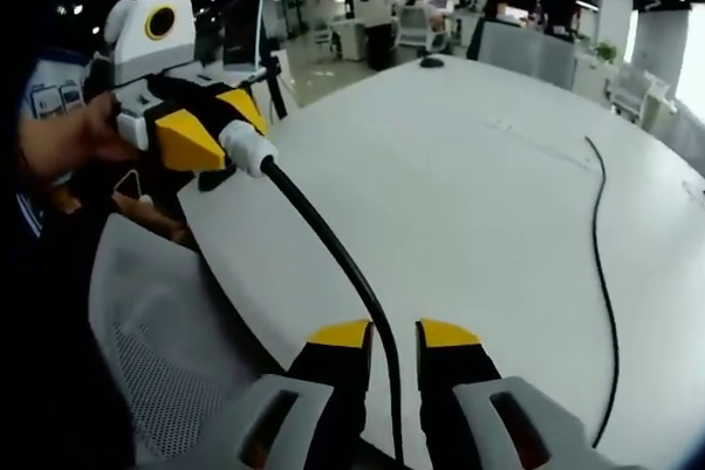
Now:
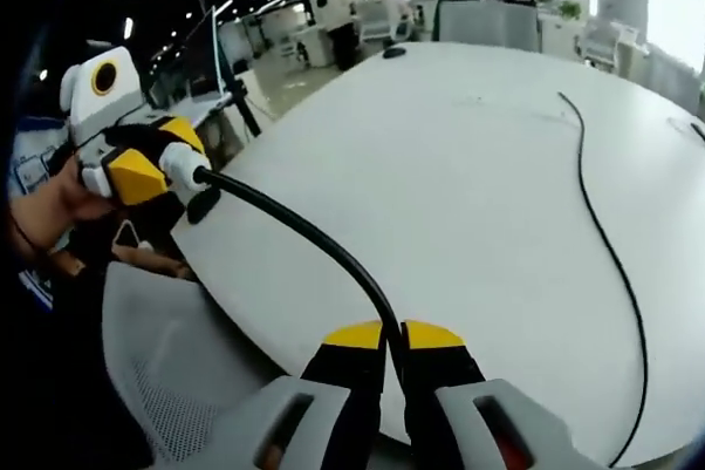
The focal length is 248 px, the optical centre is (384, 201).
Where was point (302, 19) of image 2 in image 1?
[341, 10]
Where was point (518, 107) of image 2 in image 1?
[543, 142]
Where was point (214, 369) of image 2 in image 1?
[201, 345]
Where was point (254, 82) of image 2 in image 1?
[286, 62]
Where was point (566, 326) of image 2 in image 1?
[553, 361]
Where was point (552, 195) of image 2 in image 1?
[562, 235]
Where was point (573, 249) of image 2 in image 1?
[572, 290]
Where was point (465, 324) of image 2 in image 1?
hidden
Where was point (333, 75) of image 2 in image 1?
[367, 72]
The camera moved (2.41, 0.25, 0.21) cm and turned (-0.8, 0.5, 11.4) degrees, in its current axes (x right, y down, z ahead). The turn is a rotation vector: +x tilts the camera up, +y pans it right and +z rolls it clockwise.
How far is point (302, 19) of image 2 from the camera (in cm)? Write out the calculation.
In image 1: (341, 10)
Lens distortion: too large to triangulate
Depth by eye ≈ 405.8 cm
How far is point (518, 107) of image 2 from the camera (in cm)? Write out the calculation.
In image 1: (543, 142)
Lens distortion: too large to triangulate
Depth by eye ≈ 45.9 cm
